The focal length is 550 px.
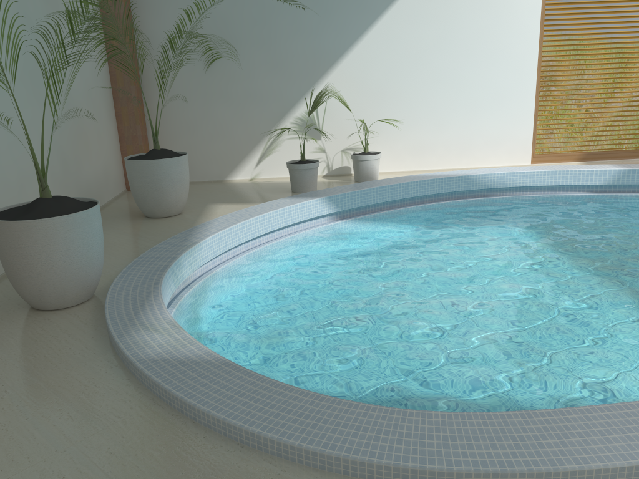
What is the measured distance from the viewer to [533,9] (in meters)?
7.39

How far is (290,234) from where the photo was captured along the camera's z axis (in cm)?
603

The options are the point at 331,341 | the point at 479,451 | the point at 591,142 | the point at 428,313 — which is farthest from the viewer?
the point at 591,142

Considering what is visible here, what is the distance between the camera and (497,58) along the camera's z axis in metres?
7.55

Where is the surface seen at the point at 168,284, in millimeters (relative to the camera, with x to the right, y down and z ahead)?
(-1102, 331, 4047)

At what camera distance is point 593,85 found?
46.0ft

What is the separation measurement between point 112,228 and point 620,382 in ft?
15.2

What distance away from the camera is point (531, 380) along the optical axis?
10.0ft

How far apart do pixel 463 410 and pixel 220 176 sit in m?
5.74

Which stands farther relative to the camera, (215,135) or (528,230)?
(215,135)

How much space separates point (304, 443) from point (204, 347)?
0.97 m

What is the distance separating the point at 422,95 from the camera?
7641mm

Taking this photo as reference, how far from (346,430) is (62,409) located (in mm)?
1323

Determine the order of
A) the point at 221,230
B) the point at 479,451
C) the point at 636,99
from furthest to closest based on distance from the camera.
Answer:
the point at 636,99, the point at 221,230, the point at 479,451

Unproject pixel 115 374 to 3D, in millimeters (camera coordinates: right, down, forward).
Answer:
(-1028, 682, 2793)

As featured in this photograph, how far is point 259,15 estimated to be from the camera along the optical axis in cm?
726

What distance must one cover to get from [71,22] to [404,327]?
276 centimetres

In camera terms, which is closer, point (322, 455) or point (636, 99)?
point (322, 455)

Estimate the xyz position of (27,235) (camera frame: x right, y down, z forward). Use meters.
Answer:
(-1.76, -0.02, 3.33)

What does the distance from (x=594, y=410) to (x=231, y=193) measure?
5493 millimetres

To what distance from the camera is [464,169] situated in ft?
24.6

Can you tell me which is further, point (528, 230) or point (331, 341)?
point (528, 230)

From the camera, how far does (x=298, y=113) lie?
301 inches
